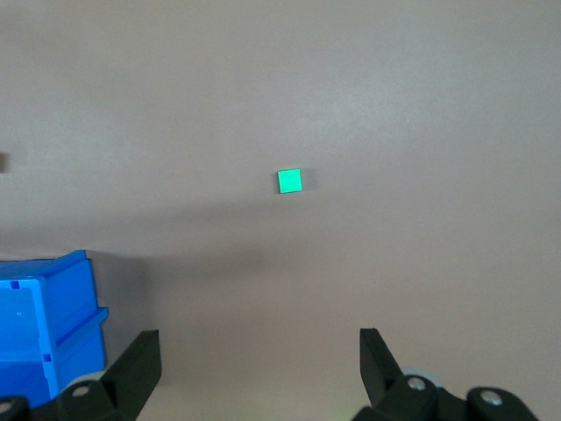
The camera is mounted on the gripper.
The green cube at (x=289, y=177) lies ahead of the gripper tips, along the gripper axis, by 400mm.
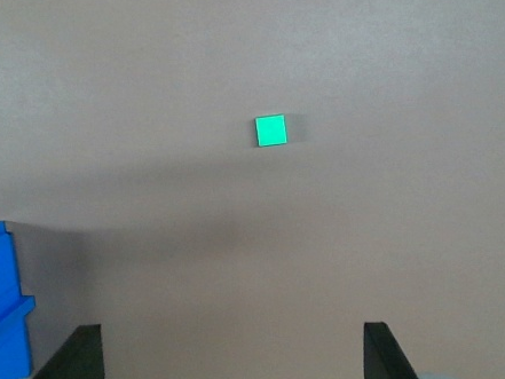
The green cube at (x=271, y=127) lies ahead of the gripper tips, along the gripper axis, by 402mm.
